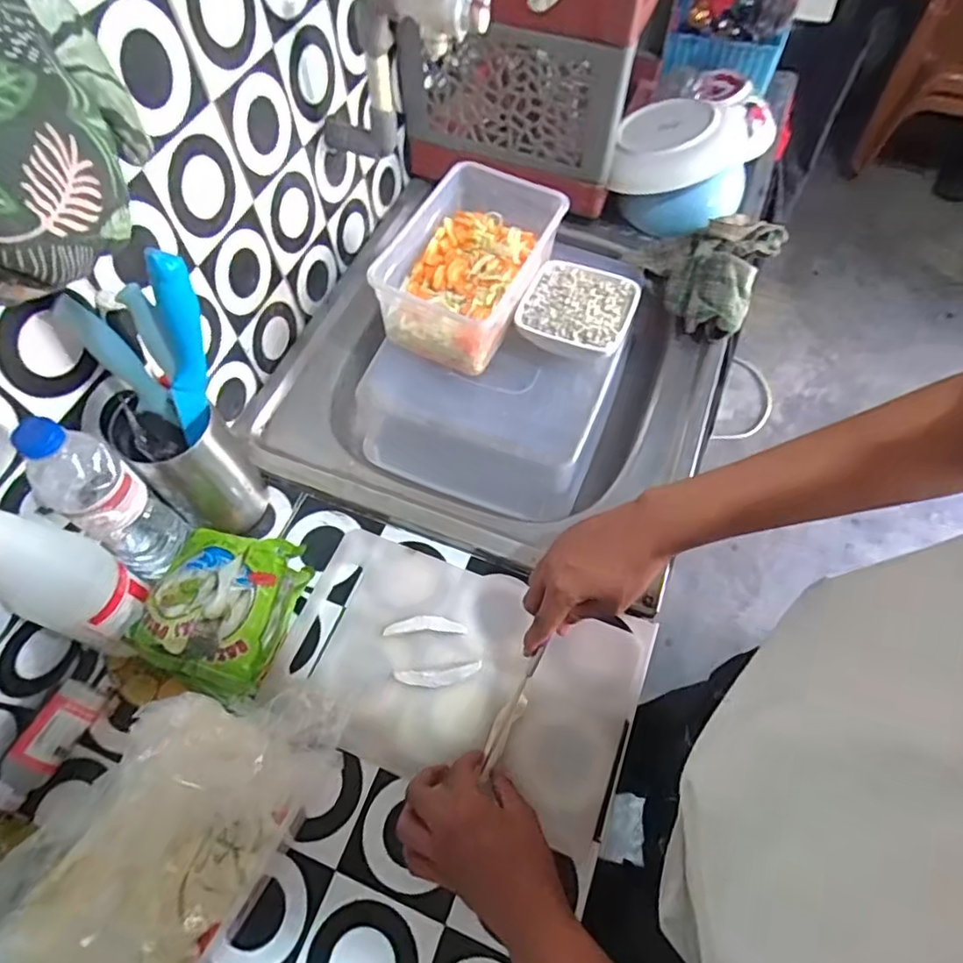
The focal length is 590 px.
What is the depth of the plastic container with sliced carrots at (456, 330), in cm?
69.6
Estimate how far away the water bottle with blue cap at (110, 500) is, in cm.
50.9
